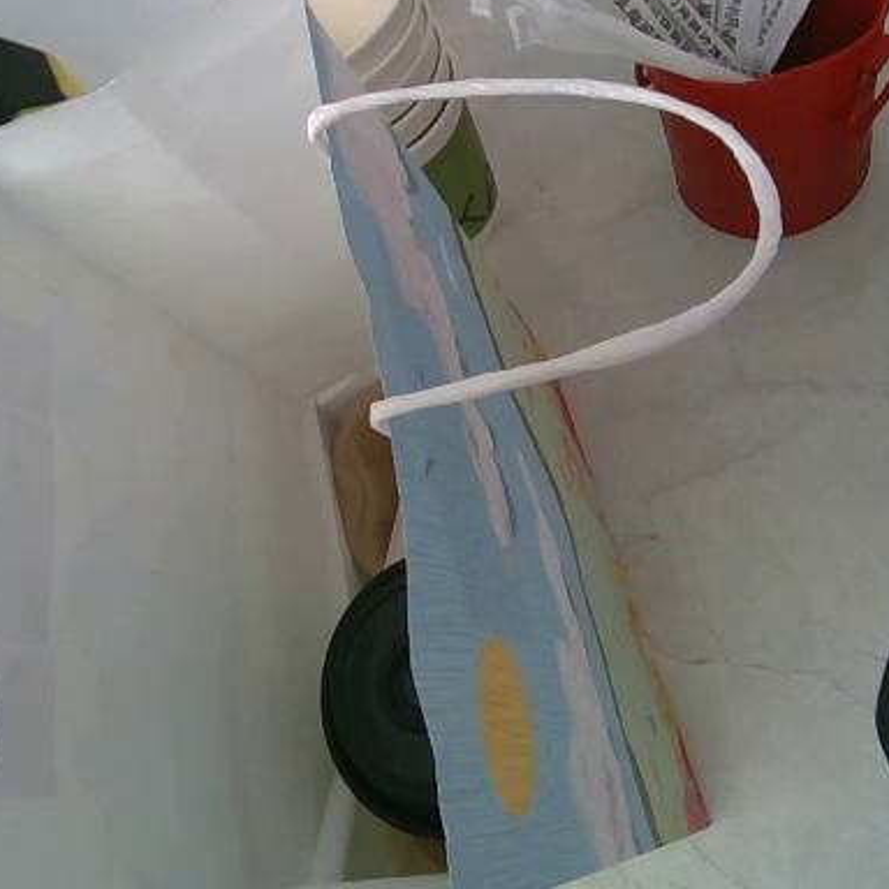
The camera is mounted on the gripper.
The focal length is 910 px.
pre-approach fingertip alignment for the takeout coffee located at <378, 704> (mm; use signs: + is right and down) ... (-14, +158)
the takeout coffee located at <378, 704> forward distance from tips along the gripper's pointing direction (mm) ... 138
